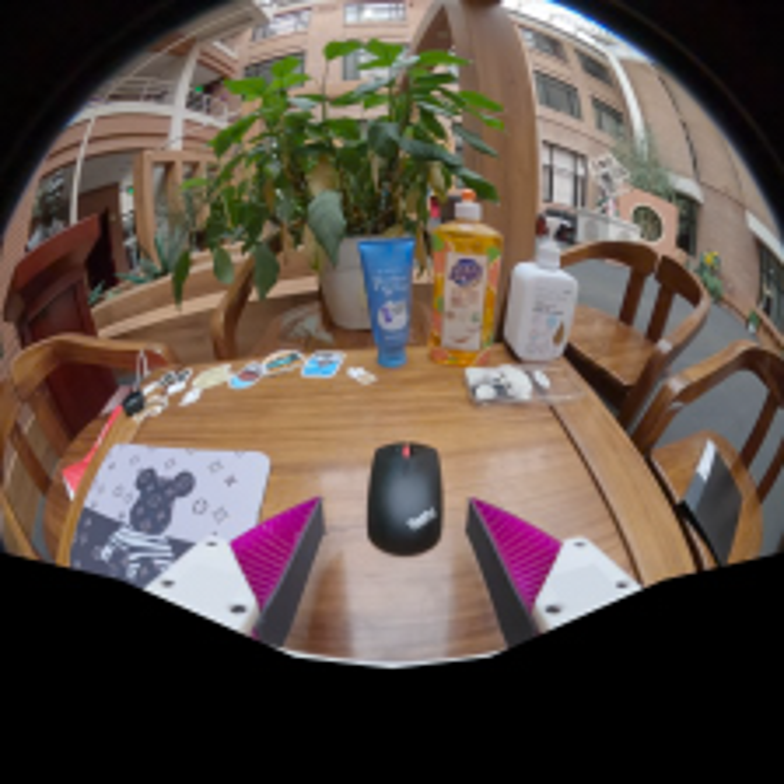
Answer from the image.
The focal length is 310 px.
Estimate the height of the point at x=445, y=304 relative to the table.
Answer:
8.3 cm
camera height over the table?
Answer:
21.3 cm
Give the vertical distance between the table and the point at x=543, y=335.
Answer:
4.5 cm
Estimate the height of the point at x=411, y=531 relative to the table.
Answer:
2.0 cm
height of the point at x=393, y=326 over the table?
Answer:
5.7 cm
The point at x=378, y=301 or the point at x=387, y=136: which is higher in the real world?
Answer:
the point at x=387, y=136
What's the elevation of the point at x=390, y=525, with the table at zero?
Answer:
2.1 cm
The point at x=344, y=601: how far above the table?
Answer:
0.0 cm
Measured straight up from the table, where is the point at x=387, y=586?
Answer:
0.0 cm
